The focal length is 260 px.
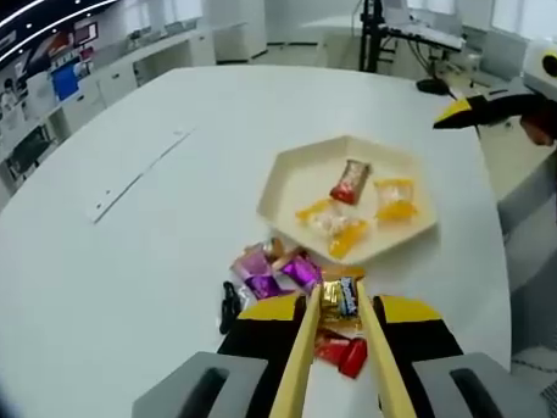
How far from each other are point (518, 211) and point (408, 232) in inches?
7.02

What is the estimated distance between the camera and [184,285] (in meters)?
0.27

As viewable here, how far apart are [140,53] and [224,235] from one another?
10.107ft

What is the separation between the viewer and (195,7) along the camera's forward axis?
354.8 cm

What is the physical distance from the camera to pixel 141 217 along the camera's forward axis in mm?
352

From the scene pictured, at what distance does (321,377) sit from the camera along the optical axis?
0.18 m

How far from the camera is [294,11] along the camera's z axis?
366.3cm

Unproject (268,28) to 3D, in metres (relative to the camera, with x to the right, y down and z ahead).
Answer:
(-0.374, -3.410, 4.092)

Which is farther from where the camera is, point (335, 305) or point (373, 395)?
point (373, 395)

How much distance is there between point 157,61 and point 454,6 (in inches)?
177.19

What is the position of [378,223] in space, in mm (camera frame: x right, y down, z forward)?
(115, 18, 282)

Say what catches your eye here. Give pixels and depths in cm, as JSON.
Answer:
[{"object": "dark-wrapped candy", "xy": [346, 294], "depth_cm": 12.9}, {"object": "red-brown bar", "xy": [350, 180], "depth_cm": 31.8}, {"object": "white table", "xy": [148, 213], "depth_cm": 35.6}, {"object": "cream hexagonal tray", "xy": [293, 172], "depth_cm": 36.1}]

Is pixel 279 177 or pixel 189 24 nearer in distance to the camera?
pixel 279 177

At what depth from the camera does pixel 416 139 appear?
400 millimetres

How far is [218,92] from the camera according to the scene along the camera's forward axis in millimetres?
674

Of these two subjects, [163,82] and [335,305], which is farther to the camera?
[163,82]

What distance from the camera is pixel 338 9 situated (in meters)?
3.34

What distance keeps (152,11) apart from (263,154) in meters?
5.99
